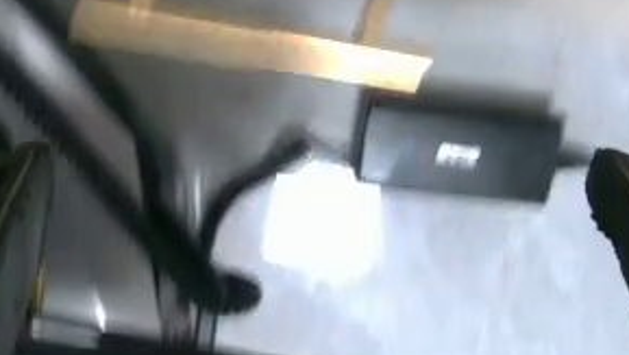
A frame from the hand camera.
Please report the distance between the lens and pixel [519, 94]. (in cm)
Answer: 79 cm
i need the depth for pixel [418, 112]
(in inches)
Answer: 30 in
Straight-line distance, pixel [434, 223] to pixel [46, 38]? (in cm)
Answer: 50 cm
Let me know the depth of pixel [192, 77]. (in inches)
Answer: 30 in
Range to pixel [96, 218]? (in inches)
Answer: 20 in
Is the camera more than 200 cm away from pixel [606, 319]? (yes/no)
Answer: no
